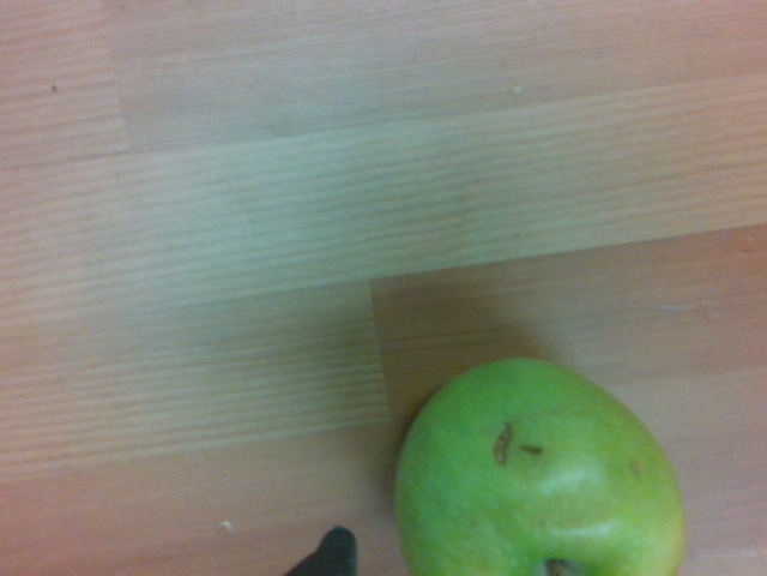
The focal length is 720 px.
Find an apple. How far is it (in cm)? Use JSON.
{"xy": [531, 474], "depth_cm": 14.8}
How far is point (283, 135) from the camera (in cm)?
18.0
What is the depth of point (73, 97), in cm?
17.6
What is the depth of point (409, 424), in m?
0.191
